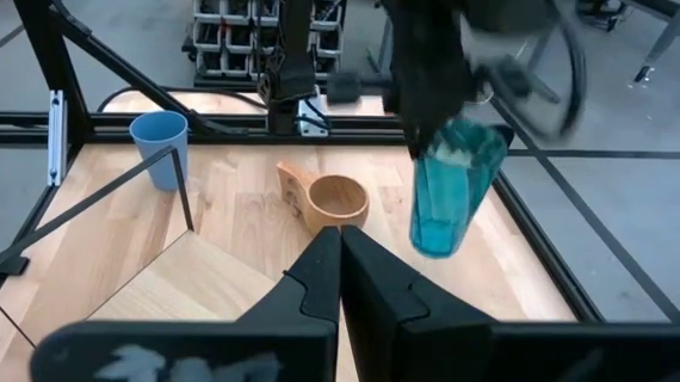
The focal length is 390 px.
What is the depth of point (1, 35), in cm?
285.8
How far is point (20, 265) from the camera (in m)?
0.485
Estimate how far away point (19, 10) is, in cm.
52.6
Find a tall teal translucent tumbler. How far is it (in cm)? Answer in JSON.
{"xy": [452, 190], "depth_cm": 42.4}
